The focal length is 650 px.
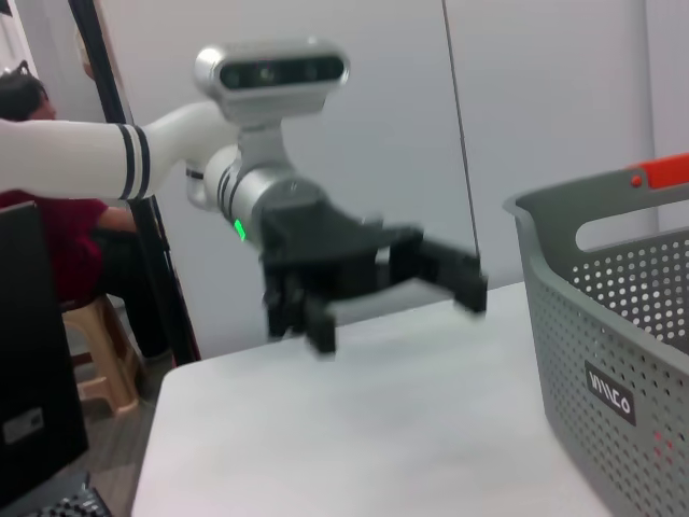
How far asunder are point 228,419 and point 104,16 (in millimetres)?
464

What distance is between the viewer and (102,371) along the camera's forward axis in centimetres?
223.5

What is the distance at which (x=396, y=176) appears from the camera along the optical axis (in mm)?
813

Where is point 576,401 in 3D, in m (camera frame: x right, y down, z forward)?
(0.153, 0.094, 0.447)

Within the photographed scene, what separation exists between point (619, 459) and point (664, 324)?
0.721 feet

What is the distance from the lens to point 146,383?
2434 mm

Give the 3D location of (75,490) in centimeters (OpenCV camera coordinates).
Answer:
(-38.2, 31.7, 91.6)

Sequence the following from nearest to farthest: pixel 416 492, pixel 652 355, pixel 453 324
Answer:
pixel 652 355, pixel 416 492, pixel 453 324

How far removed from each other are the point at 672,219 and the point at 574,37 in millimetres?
269

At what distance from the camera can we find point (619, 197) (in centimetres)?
53.7

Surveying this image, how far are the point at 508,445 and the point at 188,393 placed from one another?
1.233 ft

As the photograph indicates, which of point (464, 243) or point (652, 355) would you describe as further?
point (464, 243)

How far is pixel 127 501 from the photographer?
1.73 m

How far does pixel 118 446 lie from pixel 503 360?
5.500 ft

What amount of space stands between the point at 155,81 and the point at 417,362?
43.8cm

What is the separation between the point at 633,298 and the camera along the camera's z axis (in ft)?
1.86

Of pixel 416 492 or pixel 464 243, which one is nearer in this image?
pixel 416 492

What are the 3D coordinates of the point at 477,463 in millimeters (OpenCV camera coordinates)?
(99, 158, 516)

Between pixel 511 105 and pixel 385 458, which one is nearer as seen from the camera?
pixel 385 458

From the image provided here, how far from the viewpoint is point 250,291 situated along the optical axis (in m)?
0.84

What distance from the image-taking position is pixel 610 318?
361 millimetres

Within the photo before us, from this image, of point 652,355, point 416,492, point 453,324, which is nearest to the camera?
point 652,355

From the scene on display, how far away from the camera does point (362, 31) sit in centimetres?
75.6
